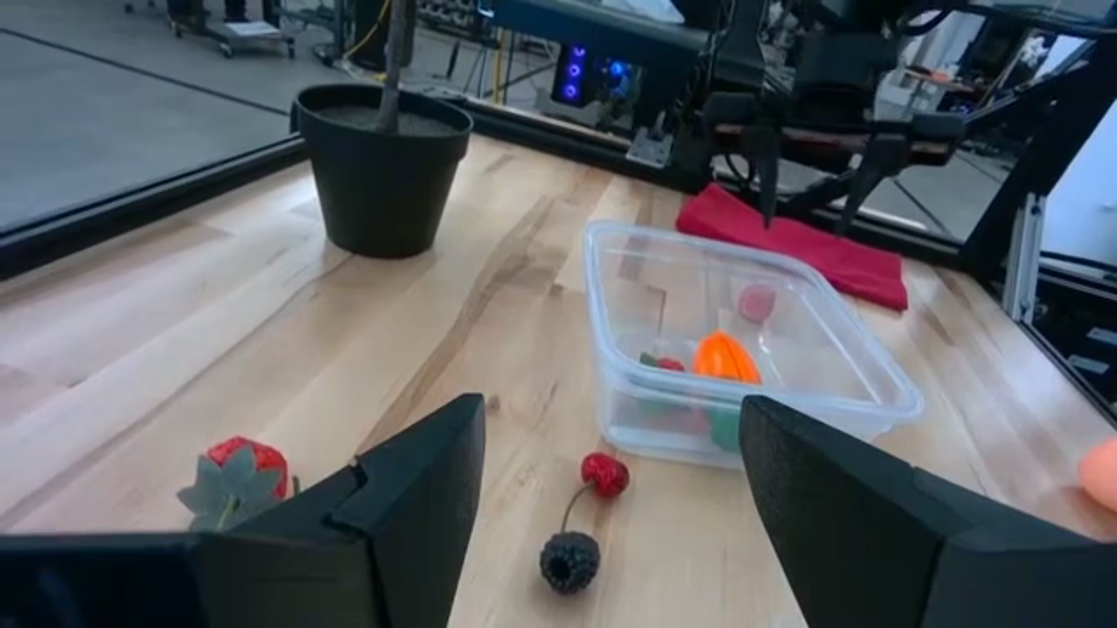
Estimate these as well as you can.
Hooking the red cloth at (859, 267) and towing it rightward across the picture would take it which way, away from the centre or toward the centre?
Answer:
Away from the centre
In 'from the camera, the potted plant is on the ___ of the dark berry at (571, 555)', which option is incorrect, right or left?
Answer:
Right
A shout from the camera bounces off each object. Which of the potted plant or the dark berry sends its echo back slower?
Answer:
The potted plant
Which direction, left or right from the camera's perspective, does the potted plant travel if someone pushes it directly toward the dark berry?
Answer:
Right
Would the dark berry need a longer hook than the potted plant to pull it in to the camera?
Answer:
No
